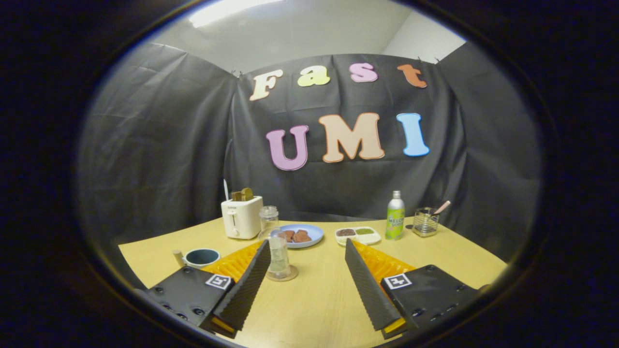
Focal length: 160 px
Q: Find the depth of the tabletop near <314, 294>. In m, please. Format: JSON
A: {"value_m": 0.249}
Q: Determine whether the green soda bottle near <395, 215> is positioned farther from the camera than the surface at <283, 263>. Format: JSON
A: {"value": true}
Q: What's the distance from my viewpoint to the blue plate near <314, 231>? In m, please. Format: JSON
A: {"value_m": 0.570}
